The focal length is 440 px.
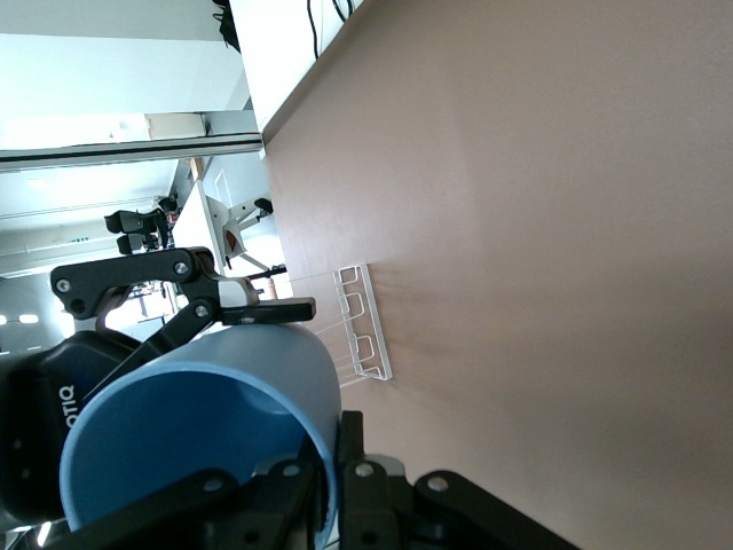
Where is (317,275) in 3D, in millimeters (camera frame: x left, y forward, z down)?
(123, 1056, -3)

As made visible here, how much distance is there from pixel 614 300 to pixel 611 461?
0.586 feet

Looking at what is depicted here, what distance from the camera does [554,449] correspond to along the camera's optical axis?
1.748 ft

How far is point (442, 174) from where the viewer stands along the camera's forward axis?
60.6 cm

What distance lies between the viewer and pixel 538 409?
544 mm

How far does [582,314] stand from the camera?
46.3 centimetres

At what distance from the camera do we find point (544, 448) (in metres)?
0.55

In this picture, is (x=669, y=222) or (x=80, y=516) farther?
(x=669, y=222)

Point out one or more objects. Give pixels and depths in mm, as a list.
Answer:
- cup (195, 435): 187 mm

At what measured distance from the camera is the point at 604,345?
17.63 inches

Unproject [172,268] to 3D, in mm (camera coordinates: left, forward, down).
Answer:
(93, 207, -4)

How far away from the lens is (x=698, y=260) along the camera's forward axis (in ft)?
1.18

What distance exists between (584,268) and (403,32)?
1.347ft

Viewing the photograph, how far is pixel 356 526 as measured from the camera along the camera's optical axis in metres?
0.09

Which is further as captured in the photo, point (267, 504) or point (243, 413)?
point (243, 413)

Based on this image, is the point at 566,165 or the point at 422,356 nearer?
the point at 566,165

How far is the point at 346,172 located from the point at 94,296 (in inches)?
26.47

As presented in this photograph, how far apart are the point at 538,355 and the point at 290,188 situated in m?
0.78
